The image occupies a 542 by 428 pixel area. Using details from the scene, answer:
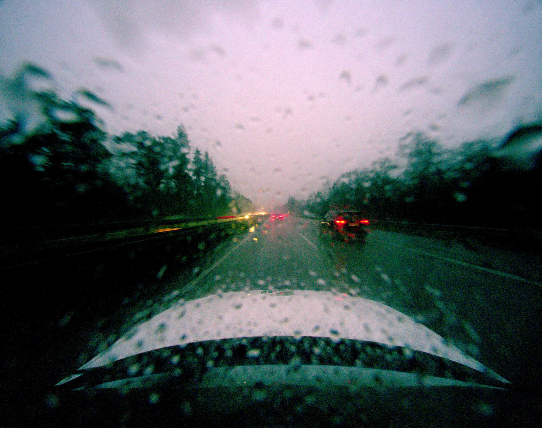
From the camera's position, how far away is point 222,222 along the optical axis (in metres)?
15.9

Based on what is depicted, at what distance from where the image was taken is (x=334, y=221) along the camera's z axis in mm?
9272

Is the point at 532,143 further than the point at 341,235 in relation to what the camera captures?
Yes

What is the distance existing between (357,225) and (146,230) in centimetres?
837

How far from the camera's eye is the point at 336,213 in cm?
946

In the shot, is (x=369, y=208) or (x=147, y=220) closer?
(x=147, y=220)

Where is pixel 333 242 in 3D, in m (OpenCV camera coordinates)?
(2.75, 1.36, 9.44)

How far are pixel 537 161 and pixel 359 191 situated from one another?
1921 cm

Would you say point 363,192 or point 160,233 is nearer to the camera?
point 160,233

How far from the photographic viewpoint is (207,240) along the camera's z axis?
1050 centimetres

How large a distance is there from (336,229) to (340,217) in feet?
1.86

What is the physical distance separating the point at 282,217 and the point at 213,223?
17.3m

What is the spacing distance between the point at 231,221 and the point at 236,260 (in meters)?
12.3

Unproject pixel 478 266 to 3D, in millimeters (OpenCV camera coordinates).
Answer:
(5612, 1463, 5592)

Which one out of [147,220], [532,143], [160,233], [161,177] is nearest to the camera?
[147,220]

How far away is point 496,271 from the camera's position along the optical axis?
5.08 metres

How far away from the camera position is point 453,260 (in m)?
6.39

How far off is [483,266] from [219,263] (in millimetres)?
7547

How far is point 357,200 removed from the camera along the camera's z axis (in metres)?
9.25

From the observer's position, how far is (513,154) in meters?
16.1

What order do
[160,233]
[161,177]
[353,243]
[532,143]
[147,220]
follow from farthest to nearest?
[161,177], [532,143], [353,243], [160,233], [147,220]

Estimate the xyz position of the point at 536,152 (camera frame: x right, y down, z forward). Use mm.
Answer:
(20036, -4561, 15550)

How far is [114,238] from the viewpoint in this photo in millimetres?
5198
